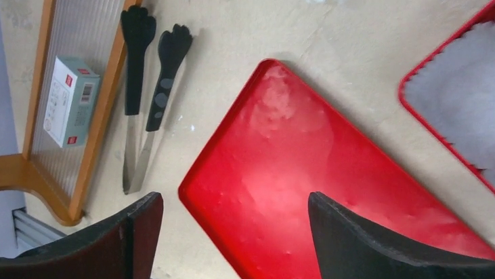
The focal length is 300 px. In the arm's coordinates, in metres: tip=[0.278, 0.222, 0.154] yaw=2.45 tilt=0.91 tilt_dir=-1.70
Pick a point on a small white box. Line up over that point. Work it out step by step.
Small white box: at (74, 87)
Going straight down, the gripper lands at: (324, 163)
Error right in the image ~ -0.300 m
Error up in the image ~ 0.079 m
Image right, in the arm's axes = (cos(yaw), sin(yaw)) = (cos(2.45), sin(2.45)) = (-0.770, 0.638)
Image up, in the arm's axes = (-sin(yaw), cos(yaw)) = (-0.638, -0.770)
Move = error right * image right + error up * image up = -0.300 * (-0.770, 0.638) + 0.079 * (-0.638, -0.770) = (0.181, -0.252) m
Target = tip + move = (0.278, 0.222) + (0.181, -0.252) = (0.459, -0.030) m
Length of the move = sqrt(0.181**2 + (-0.252)**2) = 0.310 m
Lined up already (within 0.02 m)? 0.310 >= 0.02, so no
